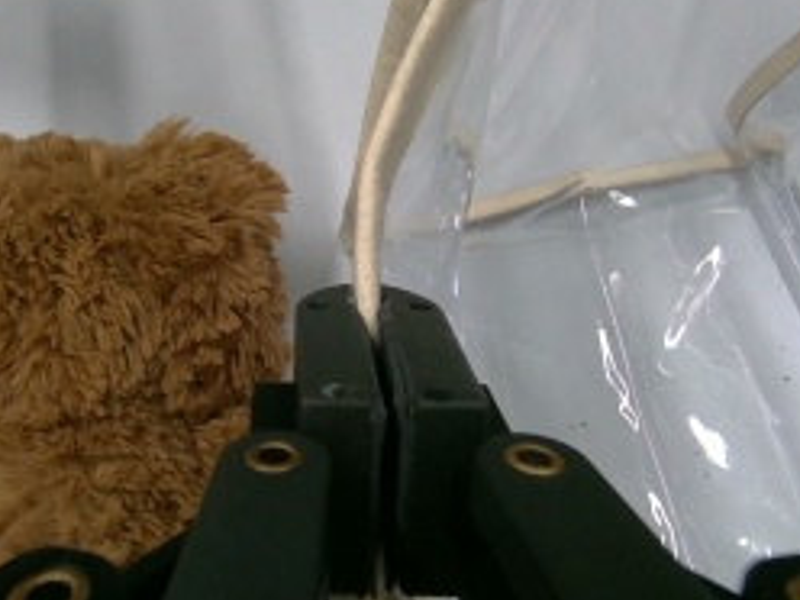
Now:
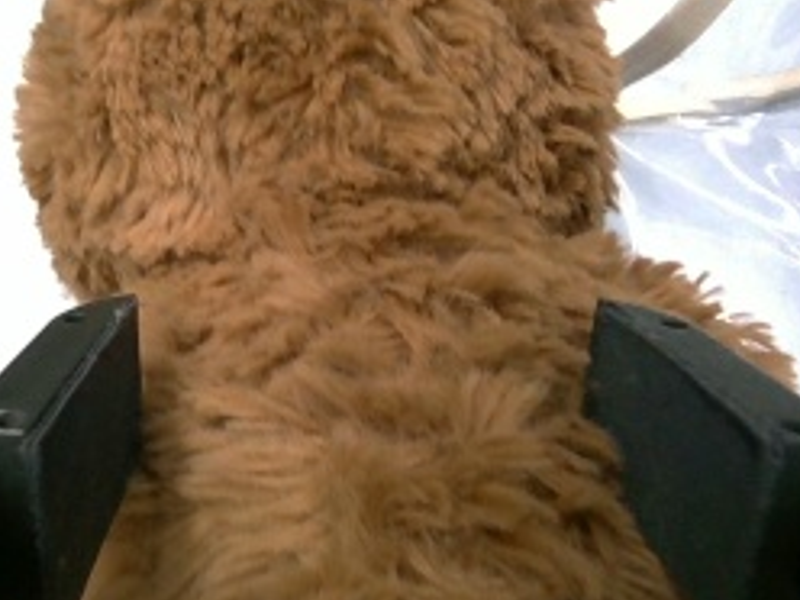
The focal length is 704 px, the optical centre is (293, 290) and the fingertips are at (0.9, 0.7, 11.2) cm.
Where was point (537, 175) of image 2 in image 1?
[181, 386]
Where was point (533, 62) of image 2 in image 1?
[174, 315]
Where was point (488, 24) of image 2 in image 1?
[128, 308]
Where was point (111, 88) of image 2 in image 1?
out of view
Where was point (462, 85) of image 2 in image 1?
[114, 349]
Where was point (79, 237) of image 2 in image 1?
out of view
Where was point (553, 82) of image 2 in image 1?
[196, 319]
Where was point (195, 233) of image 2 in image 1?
out of view
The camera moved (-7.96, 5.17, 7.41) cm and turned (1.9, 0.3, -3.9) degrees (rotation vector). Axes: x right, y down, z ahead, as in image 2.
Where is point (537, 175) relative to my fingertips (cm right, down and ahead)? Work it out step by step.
Same point in image 1: (181, 386)
Lens distortion: small
Corrected for the turn = (181, 386) rotated by (-1.9, -0.3, 3.9) degrees = (170, 402)
Disparity in x = 170 - 537 = -367 px
Pixels from centre = 170 - 293 = -123 px
Depth = (focal length · move right - pixels from centre · move ahead) / disparity = (704 · (-7.96) - (-123) · 7.41) / (-367) = (-5603.84 - (-911.43)) / (-367) = -4692.41 / (-367) = 12.8 cm
Right of the camera = (x - centre x) · depth / focal length = (537 - 293) · 12.8 / 704 = 4.4 cm
Down from the camera = (y - centre y) · depth / focal length = (175 - 290) · 12.8 / 704 = -2.1 cm
Offset = (right, down, depth) - fingertips = (4.4, -2.1, 12.8) - (0.9, 0.7, 11.2) = (3.5, -2.8, 1.6) cm
Would the fingertips close on that exact spot? no
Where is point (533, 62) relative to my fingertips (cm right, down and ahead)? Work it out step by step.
Same point in image 1: (174, 315)
Lens distortion: small
Corrected for the turn = (174, 315) rotated by (-1.9, -0.3, 3.9) degrees = (168, 330)
Disparity in x = 168 - 533 = -365 px
Pixels from centre = 168 - 293 = -125 px
Depth = (focal length · move right - pixels from centre · move ahead) / disparity = (704 · (-7.96) - (-125) · 7.41) / (-365) = (-5603.84 - (-926.25)) / (-365) = -4677.59 / (-365) = 12.8 cm
Right of the camera = (x - centre x) · depth / focal length = (533 - 293) · 12.8 / 704 = 4.4 cm
Down from the camera = (y - centre y) · depth / focal length = (62 - 290) · 12.8 / 704 = -4.1 cm
Offset = (right, down, depth) - fingertips = (4.4, -4.1, 12.8) - (0.9, 0.7, 11.2) = (3.5, -4.8, 1.6) cm
Would the fingertips close on that exact spot? no
